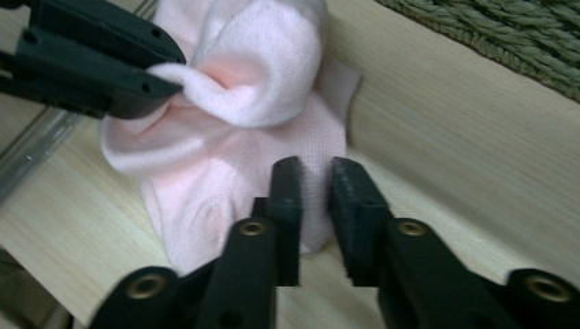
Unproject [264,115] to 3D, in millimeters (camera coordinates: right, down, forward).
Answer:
(-7, -14, 82)

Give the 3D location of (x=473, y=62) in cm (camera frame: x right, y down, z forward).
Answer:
(7.4, -4.1, 11.8)

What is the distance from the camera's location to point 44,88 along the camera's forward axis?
77 millimetres

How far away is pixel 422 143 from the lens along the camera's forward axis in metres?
0.115

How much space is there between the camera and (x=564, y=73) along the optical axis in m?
0.102

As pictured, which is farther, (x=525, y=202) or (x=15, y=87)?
(x=525, y=202)

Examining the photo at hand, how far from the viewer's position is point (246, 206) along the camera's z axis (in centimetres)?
9.1

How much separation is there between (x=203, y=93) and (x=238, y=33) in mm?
20

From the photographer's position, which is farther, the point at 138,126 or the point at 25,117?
the point at 25,117

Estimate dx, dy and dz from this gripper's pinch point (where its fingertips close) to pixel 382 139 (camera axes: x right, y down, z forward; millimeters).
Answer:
(28, -18, 5)

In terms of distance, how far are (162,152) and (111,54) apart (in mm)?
34

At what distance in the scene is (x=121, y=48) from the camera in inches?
3.54

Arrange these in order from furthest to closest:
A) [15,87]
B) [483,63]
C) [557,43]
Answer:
[483,63], [557,43], [15,87]

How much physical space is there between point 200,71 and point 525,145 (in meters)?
0.121

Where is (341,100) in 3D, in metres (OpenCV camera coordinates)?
(0.021, -0.026, 0.120)

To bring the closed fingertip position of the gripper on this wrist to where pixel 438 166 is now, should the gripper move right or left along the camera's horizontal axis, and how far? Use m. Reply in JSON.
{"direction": "right", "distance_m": 0.048}

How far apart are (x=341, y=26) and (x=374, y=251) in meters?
0.097

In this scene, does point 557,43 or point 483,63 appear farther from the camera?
point 483,63

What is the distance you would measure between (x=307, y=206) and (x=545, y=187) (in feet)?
0.293

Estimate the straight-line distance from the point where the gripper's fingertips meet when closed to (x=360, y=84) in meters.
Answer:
0.047

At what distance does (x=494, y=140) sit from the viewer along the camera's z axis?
0.112 meters

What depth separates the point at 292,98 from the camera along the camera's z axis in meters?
0.084

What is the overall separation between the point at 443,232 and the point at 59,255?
15.3cm

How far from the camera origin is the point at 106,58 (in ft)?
0.268

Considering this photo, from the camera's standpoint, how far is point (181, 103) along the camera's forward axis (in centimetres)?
9.9

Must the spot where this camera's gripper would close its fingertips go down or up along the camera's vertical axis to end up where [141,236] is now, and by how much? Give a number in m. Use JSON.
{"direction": "down", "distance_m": 0.021}

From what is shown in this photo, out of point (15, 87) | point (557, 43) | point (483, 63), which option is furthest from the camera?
point (483, 63)
